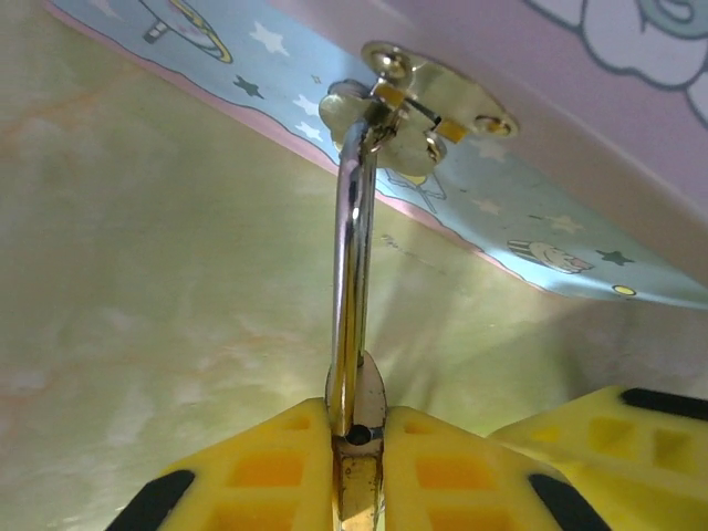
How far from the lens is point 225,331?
11.0cm

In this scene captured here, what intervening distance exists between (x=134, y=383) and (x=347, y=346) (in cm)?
6.4

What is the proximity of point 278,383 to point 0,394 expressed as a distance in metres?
0.06

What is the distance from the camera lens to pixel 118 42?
3.77 inches

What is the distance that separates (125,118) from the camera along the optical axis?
0.341 feet

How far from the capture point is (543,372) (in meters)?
0.14

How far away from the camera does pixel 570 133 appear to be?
45 mm

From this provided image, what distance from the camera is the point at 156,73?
0.344ft

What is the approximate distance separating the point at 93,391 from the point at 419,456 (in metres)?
0.08

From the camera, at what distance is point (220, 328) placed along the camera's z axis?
110 mm

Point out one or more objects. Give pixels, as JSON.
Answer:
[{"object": "pastel tin", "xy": [531, 243]}]

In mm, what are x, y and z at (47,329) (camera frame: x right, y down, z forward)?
(-71, 15, 100)

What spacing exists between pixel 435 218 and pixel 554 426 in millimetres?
59

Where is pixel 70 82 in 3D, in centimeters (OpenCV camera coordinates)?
(-6.7, -4.3, 10.1)

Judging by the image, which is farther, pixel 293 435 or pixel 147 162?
pixel 147 162

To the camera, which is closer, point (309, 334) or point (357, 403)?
point (357, 403)

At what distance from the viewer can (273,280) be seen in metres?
0.11

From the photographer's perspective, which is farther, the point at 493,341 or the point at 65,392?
the point at 493,341
